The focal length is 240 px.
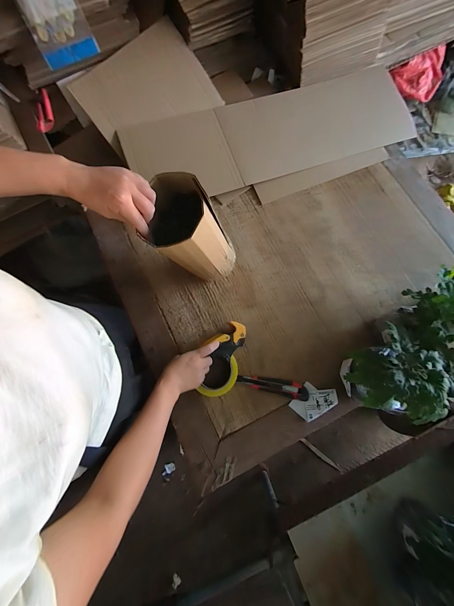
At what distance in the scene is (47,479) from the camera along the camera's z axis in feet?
0.56

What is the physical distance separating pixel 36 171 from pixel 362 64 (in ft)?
3.45

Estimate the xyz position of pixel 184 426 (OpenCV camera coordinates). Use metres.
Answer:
(-0.102, 0.299, 0.582)

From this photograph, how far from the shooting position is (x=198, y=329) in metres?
0.65

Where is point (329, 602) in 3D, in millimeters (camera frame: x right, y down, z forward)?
(271, 785, 633)

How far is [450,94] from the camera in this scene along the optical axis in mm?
1332

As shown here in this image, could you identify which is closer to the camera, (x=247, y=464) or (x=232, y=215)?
(x=247, y=464)

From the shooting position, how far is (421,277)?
0.66 meters

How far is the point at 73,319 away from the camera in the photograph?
285 millimetres

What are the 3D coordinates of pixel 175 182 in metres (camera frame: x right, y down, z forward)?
(-0.082, -0.193, 0.385)

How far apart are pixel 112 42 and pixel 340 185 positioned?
784 mm

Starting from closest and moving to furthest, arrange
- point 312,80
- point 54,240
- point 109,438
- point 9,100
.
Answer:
point 109,438 < point 9,100 < point 312,80 < point 54,240

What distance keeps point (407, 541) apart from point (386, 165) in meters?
1.03

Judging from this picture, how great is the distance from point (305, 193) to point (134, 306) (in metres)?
0.61

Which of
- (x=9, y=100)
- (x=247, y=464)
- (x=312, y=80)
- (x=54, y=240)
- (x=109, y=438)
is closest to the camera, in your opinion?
(x=109, y=438)

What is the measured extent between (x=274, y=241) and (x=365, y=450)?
42.93 inches

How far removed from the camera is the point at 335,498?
26.29 inches

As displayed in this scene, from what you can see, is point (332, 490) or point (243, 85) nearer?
point (332, 490)

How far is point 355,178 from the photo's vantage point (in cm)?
74.5

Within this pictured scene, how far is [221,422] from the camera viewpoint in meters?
0.59

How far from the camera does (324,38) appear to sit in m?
0.71

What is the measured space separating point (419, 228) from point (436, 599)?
36.72 inches

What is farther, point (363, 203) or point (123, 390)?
point (363, 203)
